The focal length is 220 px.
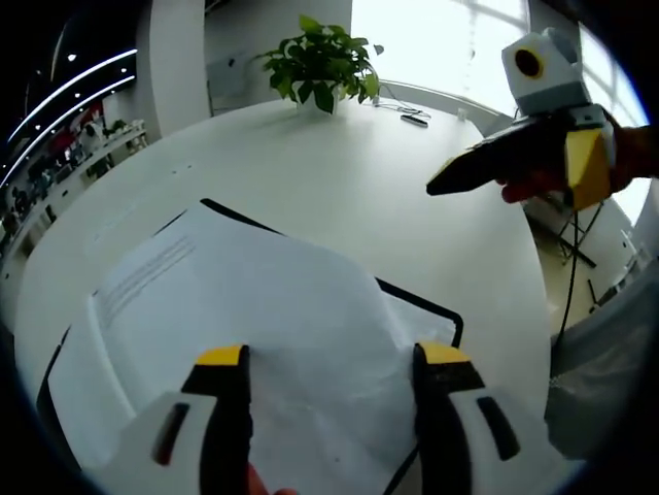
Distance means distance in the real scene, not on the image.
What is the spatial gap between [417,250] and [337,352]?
125 mm

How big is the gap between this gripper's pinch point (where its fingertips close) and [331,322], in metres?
0.021

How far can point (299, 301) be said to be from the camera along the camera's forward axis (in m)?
0.144

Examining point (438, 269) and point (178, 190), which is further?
point (178, 190)

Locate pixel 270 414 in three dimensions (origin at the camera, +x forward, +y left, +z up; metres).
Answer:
(0.089, 0.034, -0.091)

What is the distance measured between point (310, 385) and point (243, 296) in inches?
3.09

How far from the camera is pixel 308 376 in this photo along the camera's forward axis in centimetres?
10.7

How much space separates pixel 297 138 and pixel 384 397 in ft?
1.539

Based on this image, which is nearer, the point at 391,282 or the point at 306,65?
the point at 391,282

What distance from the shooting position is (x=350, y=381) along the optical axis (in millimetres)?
105

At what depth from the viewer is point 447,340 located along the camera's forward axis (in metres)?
0.123

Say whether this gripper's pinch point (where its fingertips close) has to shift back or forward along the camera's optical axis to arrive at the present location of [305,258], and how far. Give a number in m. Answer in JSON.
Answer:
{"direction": "forward", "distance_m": 0.057}

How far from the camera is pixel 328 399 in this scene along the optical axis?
9.7cm

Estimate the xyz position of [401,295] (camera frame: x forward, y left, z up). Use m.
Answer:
(0.159, -0.053, -0.037)

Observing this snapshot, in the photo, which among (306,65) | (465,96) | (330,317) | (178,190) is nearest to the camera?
(330,317)

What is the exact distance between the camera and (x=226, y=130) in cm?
53.5

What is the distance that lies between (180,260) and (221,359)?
129 mm

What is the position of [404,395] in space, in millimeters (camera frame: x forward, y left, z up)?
(95, -40, -82)

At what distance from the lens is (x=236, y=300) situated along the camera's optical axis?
142 millimetres

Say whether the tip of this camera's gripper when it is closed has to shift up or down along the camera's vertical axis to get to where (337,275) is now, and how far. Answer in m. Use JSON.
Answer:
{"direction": "up", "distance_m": 0.038}

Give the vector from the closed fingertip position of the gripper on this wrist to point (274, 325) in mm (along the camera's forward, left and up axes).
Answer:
(15, 41, 9)

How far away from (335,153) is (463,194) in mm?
229

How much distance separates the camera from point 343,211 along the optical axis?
233mm

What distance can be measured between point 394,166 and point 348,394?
331mm

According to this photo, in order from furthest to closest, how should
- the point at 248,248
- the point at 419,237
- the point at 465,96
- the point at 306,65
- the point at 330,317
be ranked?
1. the point at 465,96
2. the point at 306,65
3. the point at 419,237
4. the point at 248,248
5. the point at 330,317

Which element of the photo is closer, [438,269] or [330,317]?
[330,317]

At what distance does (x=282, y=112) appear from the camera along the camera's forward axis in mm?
691
